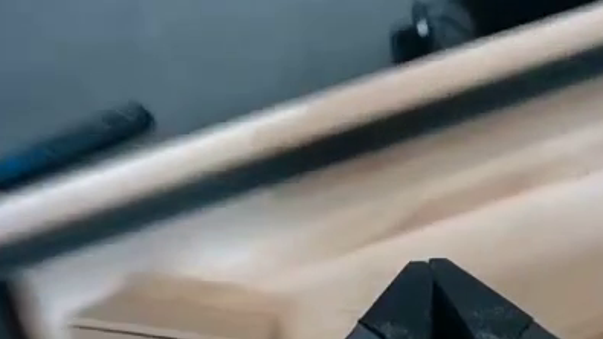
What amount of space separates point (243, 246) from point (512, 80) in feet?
0.65

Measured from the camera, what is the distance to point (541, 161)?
11.97 inches

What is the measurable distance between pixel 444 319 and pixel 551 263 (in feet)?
0.87

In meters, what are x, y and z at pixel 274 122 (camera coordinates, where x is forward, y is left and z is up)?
(0.306, 0.015, 0.028)

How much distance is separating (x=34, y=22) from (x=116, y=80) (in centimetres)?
20.7

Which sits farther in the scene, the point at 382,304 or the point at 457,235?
the point at 457,235

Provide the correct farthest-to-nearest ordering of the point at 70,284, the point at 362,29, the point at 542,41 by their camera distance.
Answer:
1. the point at 362,29
2. the point at 70,284
3. the point at 542,41

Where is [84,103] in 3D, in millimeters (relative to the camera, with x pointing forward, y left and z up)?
(1111, 443, 136)

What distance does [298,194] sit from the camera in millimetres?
319

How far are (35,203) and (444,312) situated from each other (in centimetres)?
29.9

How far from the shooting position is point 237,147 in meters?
0.30

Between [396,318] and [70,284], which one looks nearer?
[396,318]

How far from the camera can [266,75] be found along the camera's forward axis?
1070 millimetres

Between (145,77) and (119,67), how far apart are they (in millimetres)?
57

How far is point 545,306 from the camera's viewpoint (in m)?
0.30

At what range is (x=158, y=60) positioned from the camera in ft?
3.62

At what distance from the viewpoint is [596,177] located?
0.986ft

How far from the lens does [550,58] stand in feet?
0.94

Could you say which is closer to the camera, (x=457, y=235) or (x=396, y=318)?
(x=396, y=318)

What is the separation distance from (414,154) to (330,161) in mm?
54

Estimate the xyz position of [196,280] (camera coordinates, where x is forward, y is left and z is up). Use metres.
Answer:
(0.326, 0.066, -0.071)

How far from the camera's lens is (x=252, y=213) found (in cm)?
32.1

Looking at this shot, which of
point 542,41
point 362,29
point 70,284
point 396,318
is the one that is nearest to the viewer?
point 396,318
